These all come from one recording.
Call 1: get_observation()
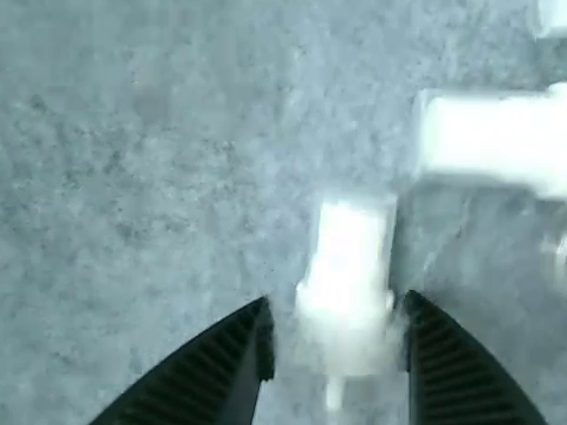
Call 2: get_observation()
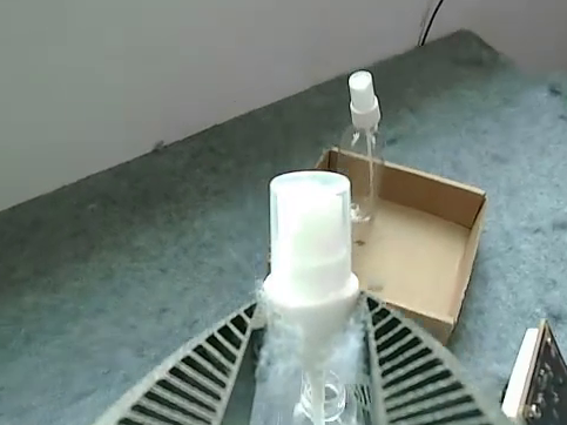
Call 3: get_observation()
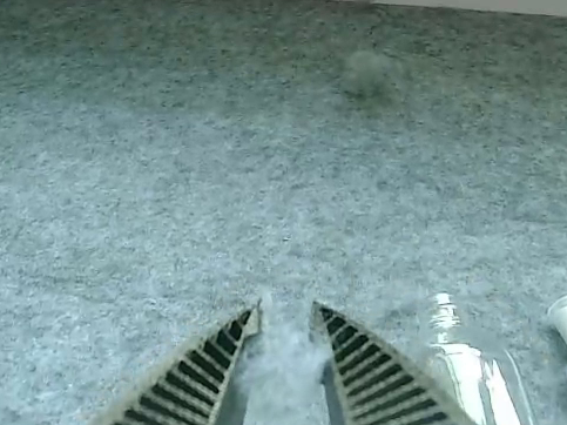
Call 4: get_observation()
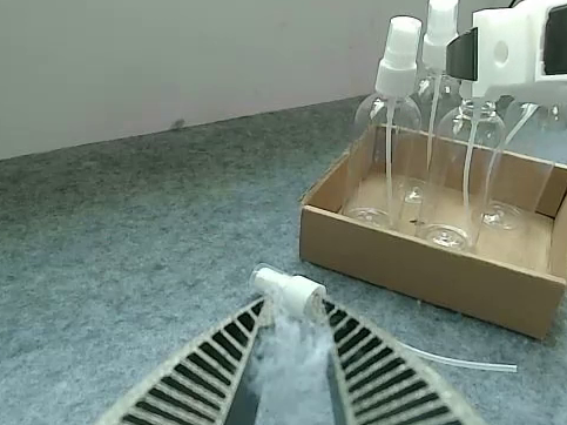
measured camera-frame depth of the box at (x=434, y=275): 30.1 cm.
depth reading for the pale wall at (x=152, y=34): 44.6 cm.
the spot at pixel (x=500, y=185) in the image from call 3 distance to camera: 27.6 cm.
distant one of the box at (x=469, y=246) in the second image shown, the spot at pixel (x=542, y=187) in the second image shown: The spot at pixel (x=542, y=187) in the second image shown.
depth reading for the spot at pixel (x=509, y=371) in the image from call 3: 20.4 cm.
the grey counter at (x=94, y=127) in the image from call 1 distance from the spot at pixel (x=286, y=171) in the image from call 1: 4.6 cm.
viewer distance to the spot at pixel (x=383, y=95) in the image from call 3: 33.5 cm.
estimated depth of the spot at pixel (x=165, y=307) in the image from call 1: 14.3 cm.
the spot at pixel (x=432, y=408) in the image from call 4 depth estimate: 9.0 cm.
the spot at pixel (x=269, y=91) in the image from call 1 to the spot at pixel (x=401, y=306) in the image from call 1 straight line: 6.0 cm.
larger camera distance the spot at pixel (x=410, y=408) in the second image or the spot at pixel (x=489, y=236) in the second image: The spot at pixel (x=489, y=236) in the second image.
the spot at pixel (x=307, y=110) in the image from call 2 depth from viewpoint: 63.5 cm.
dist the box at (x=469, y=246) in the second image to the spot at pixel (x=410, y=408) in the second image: 40.9 cm.
